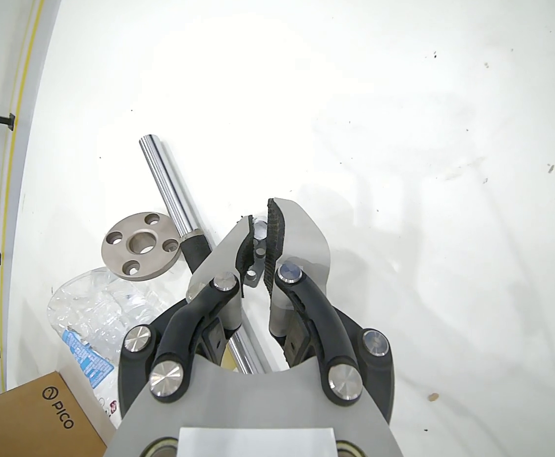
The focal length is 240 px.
From the lens, the round metal flange at (139, 252) is about 16.8 centimetres away.
Comparing how far the black grip at (195, 250) and the surface at (470, 48) are from the camera, the farther is the black grip at (195, 250).
The camera sees the surface at (195, 97) at a depth of 16.5 centimetres.
Of the surface at (391, 176) and the surface at (105, 268), the one sitting further away is the surface at (105, 268).
